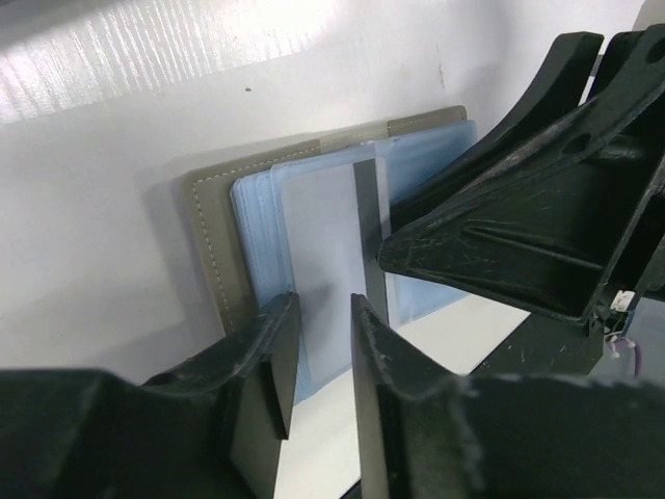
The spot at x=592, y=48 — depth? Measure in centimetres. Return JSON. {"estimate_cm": 15.8}
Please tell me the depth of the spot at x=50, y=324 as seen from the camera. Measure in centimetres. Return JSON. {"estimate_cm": 12.7}
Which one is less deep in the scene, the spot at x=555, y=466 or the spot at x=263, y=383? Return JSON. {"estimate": "spot at x=555, y=466"}
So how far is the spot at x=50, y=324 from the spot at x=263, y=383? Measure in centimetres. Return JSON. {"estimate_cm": 9.4}
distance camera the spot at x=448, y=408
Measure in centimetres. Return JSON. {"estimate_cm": 3.1}
